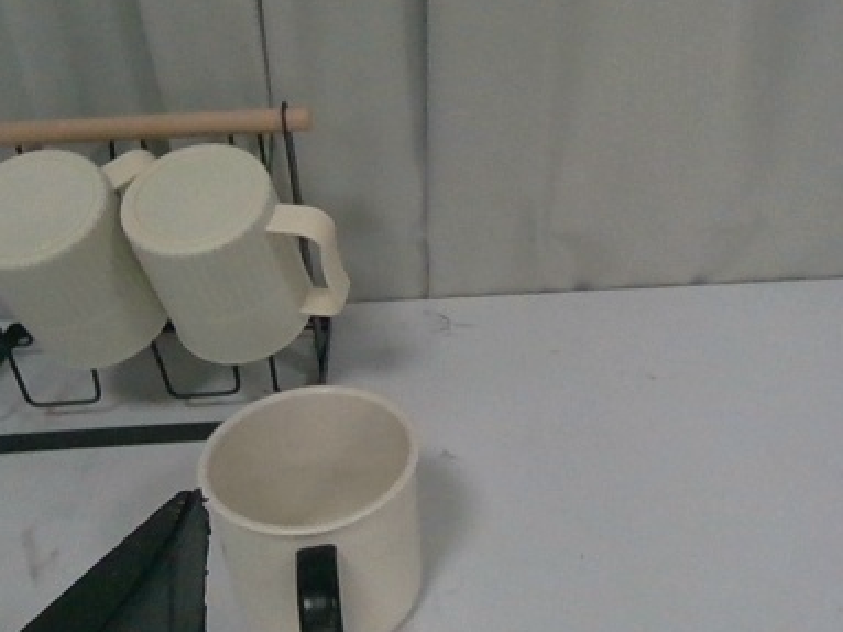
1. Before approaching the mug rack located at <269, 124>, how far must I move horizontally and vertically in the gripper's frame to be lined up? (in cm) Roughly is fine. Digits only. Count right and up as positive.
-11, -9
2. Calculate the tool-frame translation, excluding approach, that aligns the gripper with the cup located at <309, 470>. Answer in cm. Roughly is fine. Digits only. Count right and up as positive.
-8, -23
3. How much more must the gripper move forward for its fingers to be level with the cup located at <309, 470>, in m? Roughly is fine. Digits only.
0.26
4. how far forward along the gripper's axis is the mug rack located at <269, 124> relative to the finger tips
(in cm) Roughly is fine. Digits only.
39
